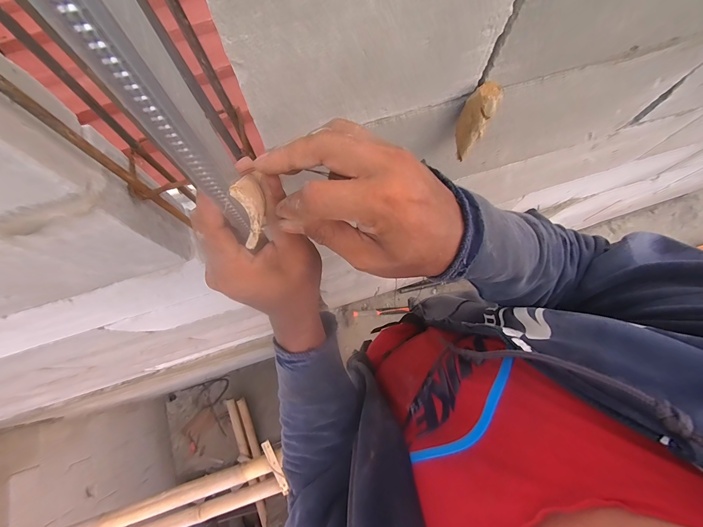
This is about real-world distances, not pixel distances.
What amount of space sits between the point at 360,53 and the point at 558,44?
8.30 inches

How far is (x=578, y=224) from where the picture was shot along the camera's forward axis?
153.7cm

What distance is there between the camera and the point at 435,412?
323 mm

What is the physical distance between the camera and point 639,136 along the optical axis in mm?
642

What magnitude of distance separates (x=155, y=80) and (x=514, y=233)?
0.823 ft

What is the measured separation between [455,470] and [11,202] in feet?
1.434

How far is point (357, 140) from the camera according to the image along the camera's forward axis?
193mm

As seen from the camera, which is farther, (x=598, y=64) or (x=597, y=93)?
(x=597, y=93)

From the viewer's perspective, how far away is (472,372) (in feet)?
1.000

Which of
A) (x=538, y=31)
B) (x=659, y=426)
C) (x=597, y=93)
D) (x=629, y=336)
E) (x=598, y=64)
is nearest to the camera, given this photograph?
(x=659, y=426)

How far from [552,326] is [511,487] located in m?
0.132

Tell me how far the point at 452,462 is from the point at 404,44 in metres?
0.334

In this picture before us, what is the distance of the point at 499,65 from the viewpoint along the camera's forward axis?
1.020 feet

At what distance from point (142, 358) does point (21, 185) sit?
1.080 metres

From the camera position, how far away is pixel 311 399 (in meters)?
0.329

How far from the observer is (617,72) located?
399mm

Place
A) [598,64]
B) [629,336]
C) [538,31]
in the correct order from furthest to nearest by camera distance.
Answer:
[598,64], [538,31], [629,336]

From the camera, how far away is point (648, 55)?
38.2 cm

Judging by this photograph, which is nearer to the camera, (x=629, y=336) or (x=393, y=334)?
(x=629, y=336)

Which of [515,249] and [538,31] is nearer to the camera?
[515,249]

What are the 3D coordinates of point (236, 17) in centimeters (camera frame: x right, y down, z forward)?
(-7.1, -15.3, 19.4)

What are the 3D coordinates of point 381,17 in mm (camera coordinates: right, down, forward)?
(21, -177, 226)

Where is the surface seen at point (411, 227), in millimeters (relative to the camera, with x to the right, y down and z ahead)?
(37, -22, 193)
